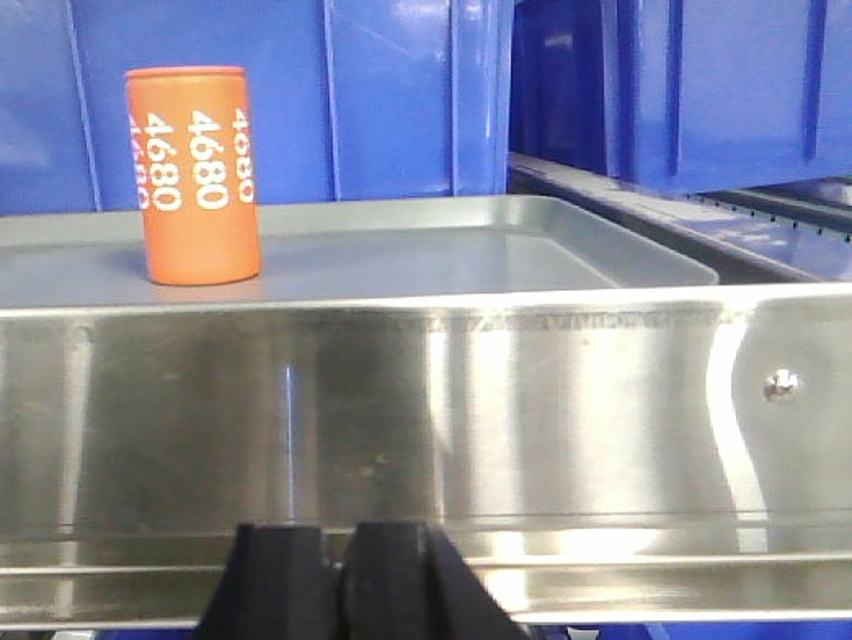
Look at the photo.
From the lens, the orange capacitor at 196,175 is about 30.6 cm away.
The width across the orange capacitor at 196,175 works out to 4.6 cm.
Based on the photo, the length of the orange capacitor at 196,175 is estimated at 8.2 cm.
